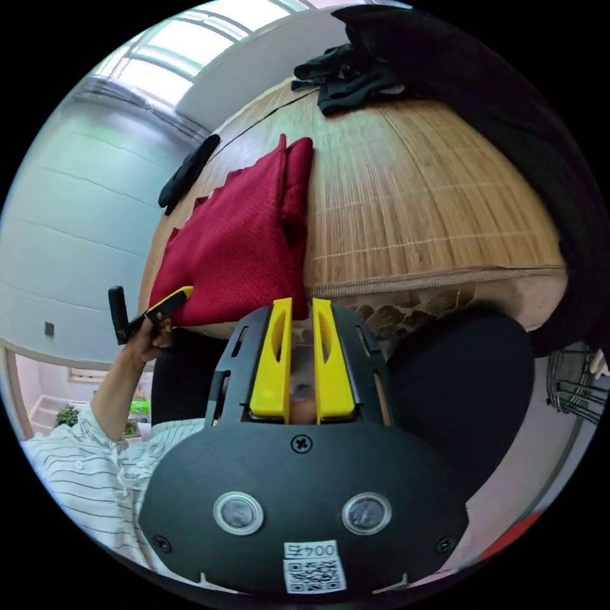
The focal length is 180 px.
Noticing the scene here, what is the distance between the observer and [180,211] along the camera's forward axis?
2.573 feet

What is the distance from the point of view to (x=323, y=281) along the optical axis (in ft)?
0.765

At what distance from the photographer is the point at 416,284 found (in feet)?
0.577

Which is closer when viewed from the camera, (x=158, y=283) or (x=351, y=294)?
(x=351, y=294)

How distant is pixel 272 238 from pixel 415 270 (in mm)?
195

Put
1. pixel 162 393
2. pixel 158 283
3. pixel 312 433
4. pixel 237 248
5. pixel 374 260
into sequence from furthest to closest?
pixel 158 283 → pixel 162 393 → pixel 237 248 → pixel 374 260 → pixel 312 433

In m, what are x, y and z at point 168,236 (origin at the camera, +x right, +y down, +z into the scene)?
(-0.814, -0.433, 0.808)

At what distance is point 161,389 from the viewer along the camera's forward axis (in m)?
0.394

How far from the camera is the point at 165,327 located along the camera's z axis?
0.394 meters

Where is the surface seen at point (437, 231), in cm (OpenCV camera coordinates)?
(16.1, -9.4, 16.6)

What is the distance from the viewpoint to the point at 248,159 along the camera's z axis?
465mm

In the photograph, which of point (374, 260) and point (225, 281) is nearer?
point (374, 260)

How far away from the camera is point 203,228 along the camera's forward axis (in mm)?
405

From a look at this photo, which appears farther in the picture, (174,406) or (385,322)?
(174,406)

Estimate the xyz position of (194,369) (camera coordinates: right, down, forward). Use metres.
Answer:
(-0.338, 0.185, 0.460)

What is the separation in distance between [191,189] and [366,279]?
114.9 centimetres

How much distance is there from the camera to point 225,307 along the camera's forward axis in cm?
30.0

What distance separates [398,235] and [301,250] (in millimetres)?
136

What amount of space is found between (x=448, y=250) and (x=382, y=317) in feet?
0.406

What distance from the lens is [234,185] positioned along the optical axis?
1.226 feet

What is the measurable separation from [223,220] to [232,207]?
1.36 inches

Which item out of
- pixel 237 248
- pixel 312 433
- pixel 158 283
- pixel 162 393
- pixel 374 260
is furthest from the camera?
pixel 158 283

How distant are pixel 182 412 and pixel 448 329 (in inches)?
24.08
